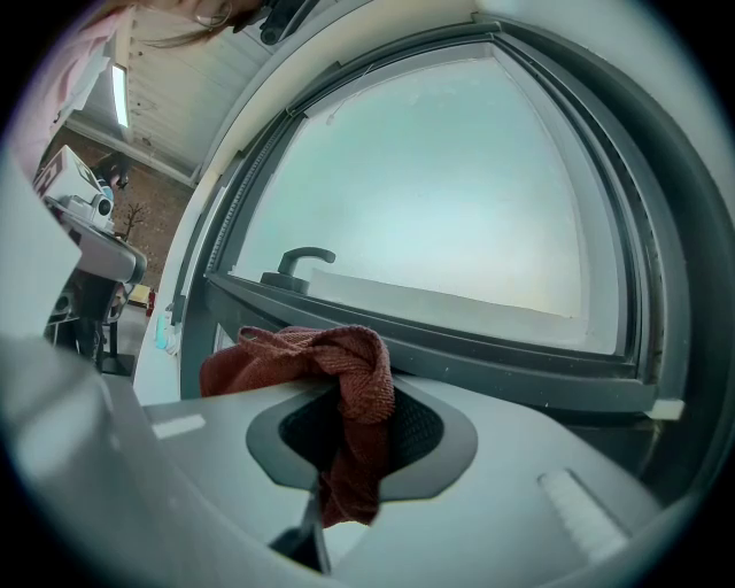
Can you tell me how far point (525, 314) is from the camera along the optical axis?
0.409 ft

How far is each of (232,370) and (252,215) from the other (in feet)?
1.97

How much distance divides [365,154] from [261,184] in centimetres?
45.1

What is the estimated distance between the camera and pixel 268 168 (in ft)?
1.69

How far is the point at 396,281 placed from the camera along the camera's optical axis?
0.20 meters

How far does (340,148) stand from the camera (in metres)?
0.35

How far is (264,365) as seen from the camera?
0.09 m

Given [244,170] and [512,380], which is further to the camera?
[244,170]

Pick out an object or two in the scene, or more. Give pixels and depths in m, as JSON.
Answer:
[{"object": "cloth", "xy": [346, 385], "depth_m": 0.077}, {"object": "bottom rail", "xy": [482, 351], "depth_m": 0.085}]

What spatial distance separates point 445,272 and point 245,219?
24.75 inches

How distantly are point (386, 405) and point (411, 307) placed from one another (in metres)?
0.12

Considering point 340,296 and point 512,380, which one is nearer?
point 512,380

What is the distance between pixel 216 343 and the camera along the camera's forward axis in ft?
1.62

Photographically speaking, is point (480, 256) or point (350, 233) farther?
point (350, 233)

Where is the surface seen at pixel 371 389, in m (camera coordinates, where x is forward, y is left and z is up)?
(0.074, -0.002, -0.048)

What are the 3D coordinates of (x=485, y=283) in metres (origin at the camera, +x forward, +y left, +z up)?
(0.150, -0.115, 0.005)

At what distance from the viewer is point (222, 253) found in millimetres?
457

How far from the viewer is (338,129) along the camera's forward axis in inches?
15.48
